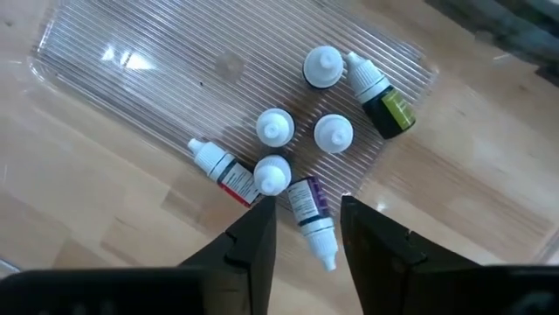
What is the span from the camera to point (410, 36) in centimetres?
15.3

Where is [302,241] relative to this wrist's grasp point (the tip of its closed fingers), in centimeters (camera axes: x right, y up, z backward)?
(0.3, -3.3, -6.6)

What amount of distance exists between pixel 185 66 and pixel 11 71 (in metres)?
0.108

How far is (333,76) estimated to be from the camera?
0.126m

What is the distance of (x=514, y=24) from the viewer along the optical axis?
5.67 inches

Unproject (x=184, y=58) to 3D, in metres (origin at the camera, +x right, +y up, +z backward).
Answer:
(-0.056, 0.058, -0.163)

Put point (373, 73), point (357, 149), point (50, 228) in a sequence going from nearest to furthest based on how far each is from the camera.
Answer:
point (373, 73) → point (357, 149) → point (50, 228)

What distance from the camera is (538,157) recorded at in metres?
0.159

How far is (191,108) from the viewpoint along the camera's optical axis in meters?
0.167

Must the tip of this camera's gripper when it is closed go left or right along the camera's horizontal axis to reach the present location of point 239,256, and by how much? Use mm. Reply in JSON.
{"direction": "left", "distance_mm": 20}

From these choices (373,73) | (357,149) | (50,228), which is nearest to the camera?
(373,73)

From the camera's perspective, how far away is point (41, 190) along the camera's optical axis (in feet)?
0.598

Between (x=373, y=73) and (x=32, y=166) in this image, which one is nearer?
(x=373, y=73)

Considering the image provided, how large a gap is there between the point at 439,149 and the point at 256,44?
0.120m

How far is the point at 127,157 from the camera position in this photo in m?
0.175

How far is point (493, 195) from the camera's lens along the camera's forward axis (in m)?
0.164

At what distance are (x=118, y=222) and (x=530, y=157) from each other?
252mm

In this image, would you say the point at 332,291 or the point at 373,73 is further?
the point at 332,291

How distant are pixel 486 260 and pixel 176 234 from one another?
0.629 ft

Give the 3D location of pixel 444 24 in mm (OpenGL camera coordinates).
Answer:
(87, 72, -151)

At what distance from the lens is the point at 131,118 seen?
0.170m

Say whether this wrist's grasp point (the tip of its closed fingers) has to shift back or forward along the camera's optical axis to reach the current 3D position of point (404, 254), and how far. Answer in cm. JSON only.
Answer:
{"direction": "back", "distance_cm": 4.7}

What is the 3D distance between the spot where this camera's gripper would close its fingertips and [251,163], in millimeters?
69

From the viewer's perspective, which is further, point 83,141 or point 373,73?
point 83,141

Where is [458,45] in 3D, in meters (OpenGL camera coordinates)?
(0.096, 0.061, -0.152)

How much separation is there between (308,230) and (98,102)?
0.146 metres

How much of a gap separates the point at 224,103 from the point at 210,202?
6.1 centimetres
